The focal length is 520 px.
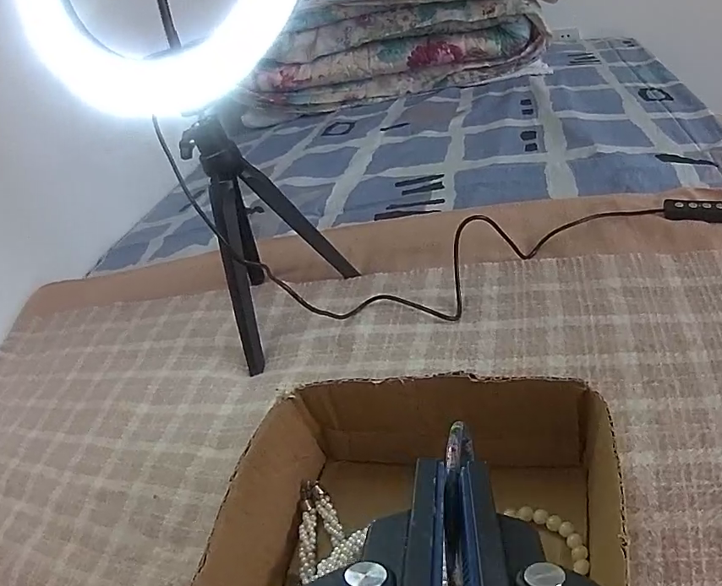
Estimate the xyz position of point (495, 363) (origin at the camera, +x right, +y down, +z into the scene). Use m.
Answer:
(0.090, 0.047, 0.338)

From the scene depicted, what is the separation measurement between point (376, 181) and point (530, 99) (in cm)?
36.0

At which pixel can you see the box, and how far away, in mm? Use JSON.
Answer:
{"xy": [605, 493], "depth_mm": 190}

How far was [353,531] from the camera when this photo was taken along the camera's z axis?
25.7cm

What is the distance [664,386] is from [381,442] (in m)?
0.175

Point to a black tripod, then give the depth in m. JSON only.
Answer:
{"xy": [241, 248], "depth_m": 0.414}

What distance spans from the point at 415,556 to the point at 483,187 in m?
0.557

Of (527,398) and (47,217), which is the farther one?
(47,217)

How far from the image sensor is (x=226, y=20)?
299mm

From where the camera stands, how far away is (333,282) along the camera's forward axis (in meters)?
0.481

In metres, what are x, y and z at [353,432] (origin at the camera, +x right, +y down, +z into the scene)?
(-0.005, 0.078, 0.285)

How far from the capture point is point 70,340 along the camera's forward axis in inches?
22.19

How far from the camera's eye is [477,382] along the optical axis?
242 millimetres

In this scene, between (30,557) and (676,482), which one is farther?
(30,557)

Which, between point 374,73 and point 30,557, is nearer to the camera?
point 30,557

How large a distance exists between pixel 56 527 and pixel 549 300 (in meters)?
0.427

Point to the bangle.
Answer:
(456, 450)

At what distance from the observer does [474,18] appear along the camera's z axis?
911mm

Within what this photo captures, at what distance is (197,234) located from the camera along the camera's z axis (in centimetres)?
72.7

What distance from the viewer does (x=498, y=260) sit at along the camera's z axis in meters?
0.434
